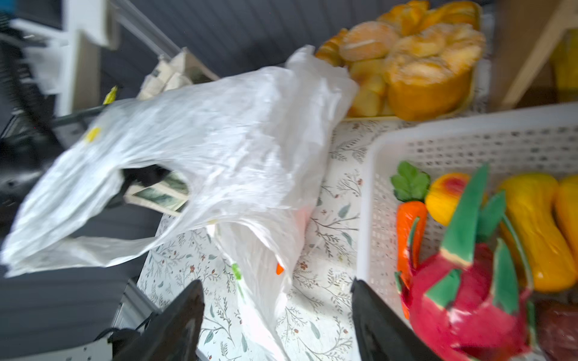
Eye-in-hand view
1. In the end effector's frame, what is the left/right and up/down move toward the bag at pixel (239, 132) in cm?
left: 2.9 cm and up: 4.4 cm
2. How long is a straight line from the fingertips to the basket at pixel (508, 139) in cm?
approximately 29.9 cm
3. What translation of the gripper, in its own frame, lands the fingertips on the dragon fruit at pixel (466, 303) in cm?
right: 17.3 cm, down: 9.3 cm and forward: 5.2 cm
